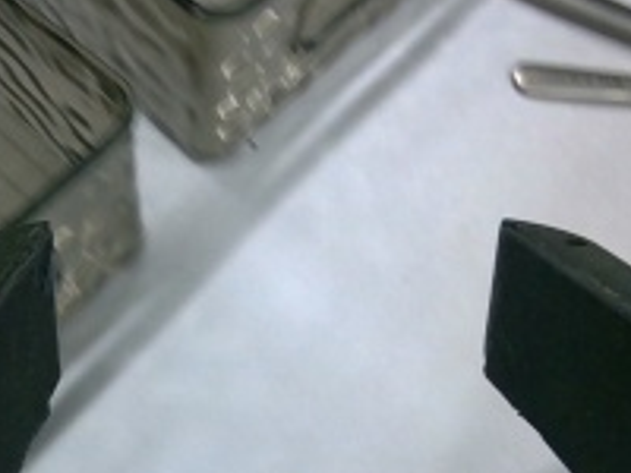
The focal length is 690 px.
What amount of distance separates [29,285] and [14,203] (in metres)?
0.136

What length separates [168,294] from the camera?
20.8cm

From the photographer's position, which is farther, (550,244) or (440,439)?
(440,439)

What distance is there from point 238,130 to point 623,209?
13.3 cm

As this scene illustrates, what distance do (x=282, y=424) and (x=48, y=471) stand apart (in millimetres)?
67

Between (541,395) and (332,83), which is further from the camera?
(332,83)

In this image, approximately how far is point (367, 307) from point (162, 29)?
10.4cm

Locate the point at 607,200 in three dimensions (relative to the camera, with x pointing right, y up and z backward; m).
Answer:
(0.097, 0.013, -0.247)

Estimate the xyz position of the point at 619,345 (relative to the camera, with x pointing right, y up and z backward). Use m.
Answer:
(0.033, -0.012, -0.082)

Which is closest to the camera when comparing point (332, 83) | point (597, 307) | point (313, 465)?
point (597, 307)

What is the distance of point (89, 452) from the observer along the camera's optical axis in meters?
0.187

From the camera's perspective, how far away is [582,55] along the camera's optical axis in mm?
269

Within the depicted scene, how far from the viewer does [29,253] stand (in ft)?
0.283

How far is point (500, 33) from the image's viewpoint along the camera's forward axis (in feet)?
0.877

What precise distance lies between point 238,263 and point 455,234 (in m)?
0.072

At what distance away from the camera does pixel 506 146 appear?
0.249 meters

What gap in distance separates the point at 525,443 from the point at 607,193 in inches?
3.61

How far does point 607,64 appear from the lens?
26.9 centimetres

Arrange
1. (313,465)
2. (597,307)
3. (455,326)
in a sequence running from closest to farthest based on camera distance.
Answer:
(597,307) < (313,465) < (455,326)

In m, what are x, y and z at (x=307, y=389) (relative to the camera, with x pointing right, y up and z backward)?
(-0.003, -0.045, -0.205)

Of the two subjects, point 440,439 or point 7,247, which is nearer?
point 7,247

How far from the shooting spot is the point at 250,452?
196mm

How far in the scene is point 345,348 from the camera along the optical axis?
0.696ft
